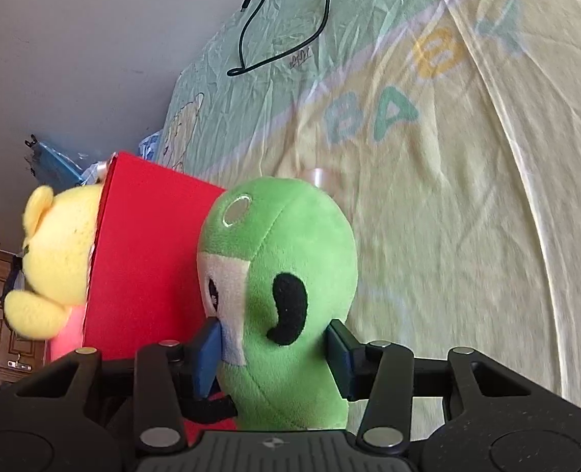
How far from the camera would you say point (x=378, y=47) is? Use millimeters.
247
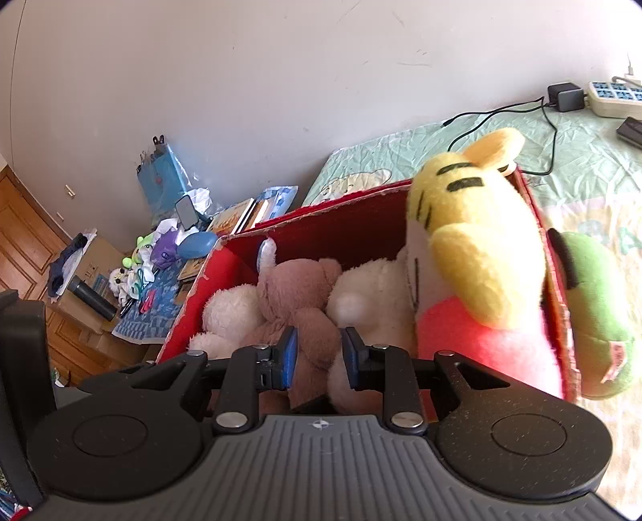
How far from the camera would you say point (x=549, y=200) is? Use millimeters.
271
